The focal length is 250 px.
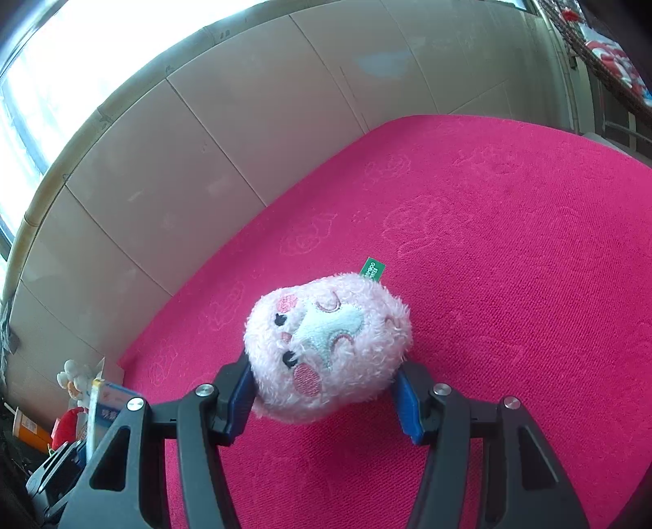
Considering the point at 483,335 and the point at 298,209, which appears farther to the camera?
the point at 298,209

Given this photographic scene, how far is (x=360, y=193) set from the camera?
0.23 m

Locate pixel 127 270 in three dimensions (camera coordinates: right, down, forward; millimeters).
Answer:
(-276, -8, 277)

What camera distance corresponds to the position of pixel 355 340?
8.6 centimetres

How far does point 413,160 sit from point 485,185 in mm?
92

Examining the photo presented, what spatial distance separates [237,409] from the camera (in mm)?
74

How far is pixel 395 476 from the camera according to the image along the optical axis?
8.0cm

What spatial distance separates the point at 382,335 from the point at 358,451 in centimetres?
6.2

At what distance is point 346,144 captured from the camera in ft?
1.13

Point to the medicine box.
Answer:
(108, 411)

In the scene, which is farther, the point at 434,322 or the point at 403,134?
the point at 403,134

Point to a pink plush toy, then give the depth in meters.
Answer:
(328, 346), 0.086 meters

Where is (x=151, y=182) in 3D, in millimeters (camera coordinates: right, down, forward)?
(-218, -119, 250)

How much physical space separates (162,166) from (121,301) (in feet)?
0.68

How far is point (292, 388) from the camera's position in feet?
0.27

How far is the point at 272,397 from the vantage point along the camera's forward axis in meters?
0.08

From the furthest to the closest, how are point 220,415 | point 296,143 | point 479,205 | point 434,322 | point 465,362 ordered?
point 296,143 > point 479,205 > point 434,322 > point 465,362 > point 220,415

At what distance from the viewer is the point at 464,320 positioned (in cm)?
11.1

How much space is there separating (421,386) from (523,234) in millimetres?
115
